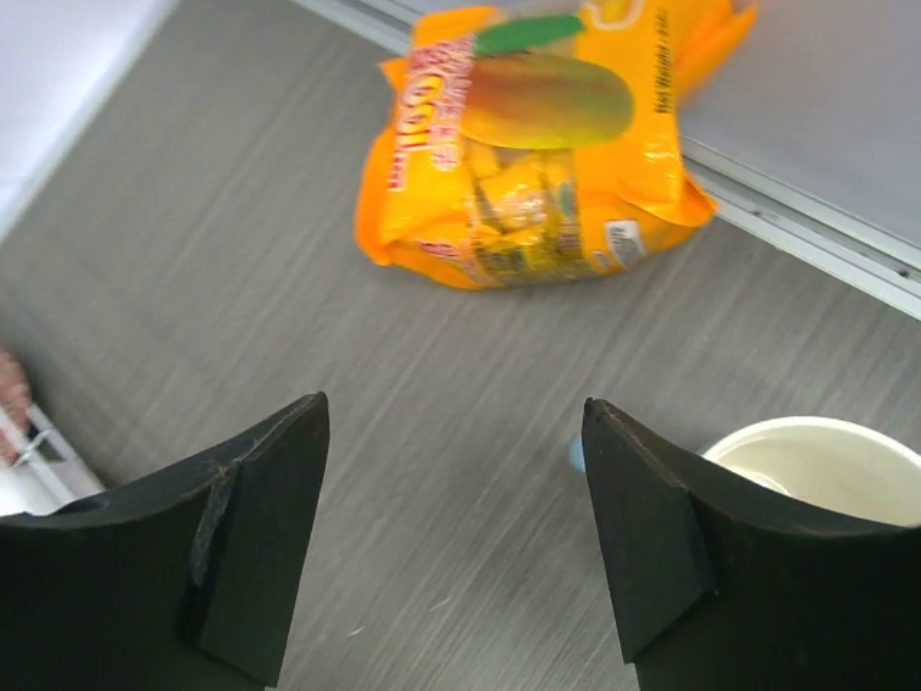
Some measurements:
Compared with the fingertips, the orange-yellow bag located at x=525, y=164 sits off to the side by 28mm right.
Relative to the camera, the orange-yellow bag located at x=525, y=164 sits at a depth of 232mm.
